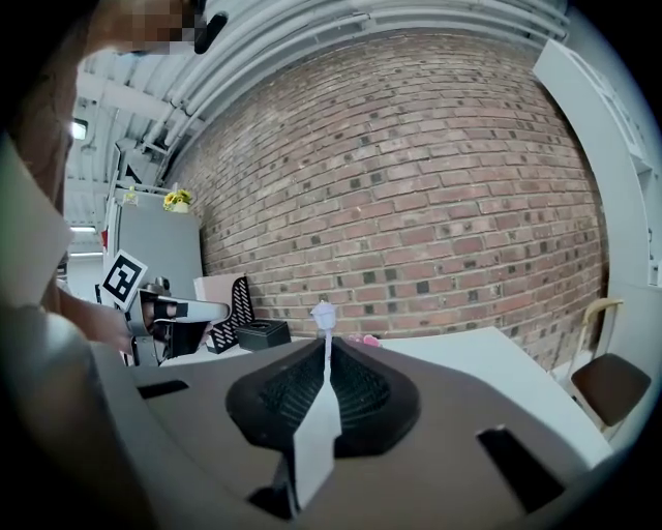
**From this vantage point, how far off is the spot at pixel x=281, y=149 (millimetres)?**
Roughly 661 millimetres.

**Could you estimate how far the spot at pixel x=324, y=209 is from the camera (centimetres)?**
Close to 59.6 centimetres.

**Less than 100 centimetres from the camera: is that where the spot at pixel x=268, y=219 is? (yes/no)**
Yes.

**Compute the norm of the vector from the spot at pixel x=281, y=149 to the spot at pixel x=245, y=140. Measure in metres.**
The distance is about 0.370 metres.

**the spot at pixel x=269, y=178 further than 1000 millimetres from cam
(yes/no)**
No.

